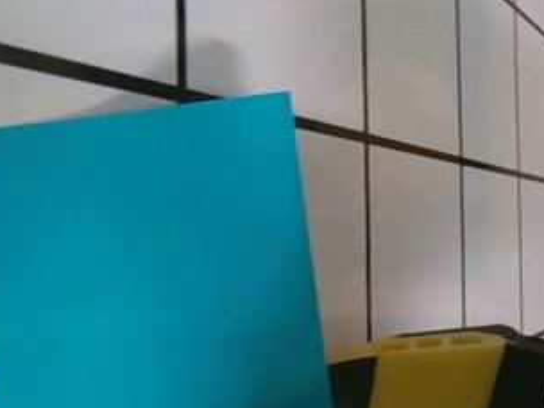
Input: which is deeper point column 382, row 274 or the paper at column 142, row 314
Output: point column 382, row 274
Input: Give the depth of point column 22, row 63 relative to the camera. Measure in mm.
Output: roughly 137 mm
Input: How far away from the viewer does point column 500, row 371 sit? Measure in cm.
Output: roughly 21.4 cm
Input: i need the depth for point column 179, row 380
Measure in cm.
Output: roughly 16.0 cm
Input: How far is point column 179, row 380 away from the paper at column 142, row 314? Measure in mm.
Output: roughly 19 mm
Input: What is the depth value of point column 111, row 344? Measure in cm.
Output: roughly 14.9 cm
